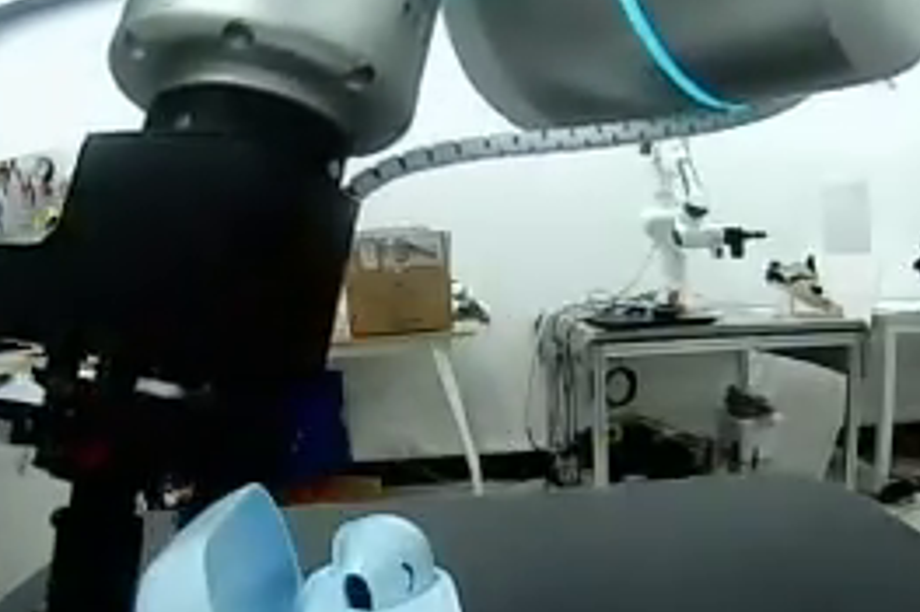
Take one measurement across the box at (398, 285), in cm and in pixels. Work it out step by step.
Physical size ≈ 34.8 cm
Endpoints: (395, 228), (401, 333)
Size in the image = √((401 - 395)² + (333 - 228)²) = 105 px
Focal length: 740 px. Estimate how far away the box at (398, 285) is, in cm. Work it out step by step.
Depth = focal length · physical size / size in the image = 740 · 34.8 / 105 = 245.3 cm
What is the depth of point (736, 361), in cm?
297.3
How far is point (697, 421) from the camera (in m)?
3.015
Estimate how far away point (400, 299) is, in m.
2.413
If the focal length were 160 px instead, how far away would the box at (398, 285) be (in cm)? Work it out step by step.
Depth = focal length · physical size / size in the image = 160 · 34.8 / 105 = 53.0 cm
